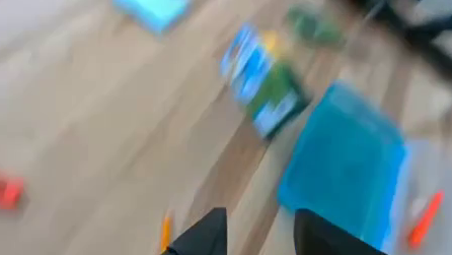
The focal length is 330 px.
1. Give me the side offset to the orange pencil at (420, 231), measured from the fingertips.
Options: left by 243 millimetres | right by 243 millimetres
right by 243 millimetres
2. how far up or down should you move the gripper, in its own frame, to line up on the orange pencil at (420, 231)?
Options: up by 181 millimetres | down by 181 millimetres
down by 181 millimetres
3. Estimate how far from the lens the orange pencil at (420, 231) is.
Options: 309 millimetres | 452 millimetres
452 millimetres
